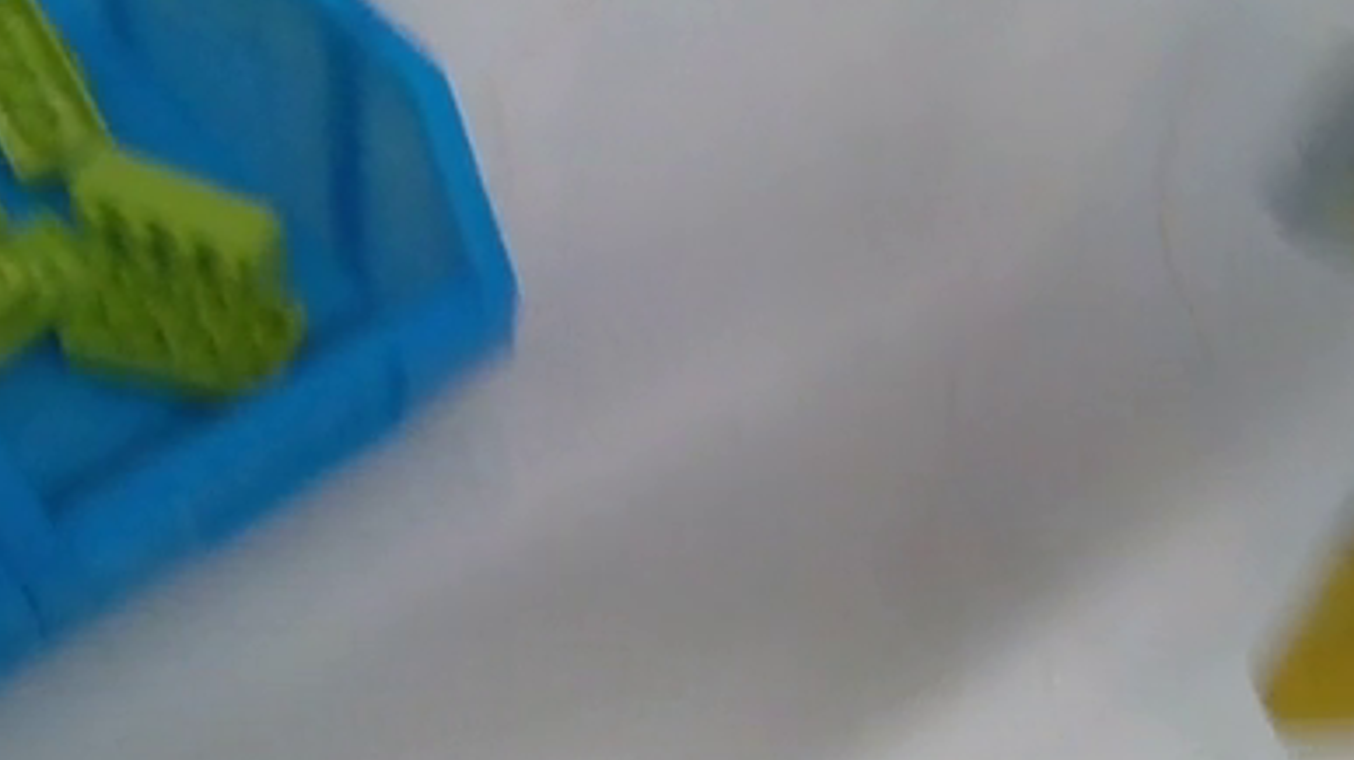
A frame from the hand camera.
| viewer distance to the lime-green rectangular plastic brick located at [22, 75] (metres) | 0.45 |
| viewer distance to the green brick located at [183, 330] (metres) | 0.41 |
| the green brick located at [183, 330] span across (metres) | 0.04 |
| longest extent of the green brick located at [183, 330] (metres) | 0.07 |
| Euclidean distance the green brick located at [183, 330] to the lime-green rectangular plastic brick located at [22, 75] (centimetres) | 12 |
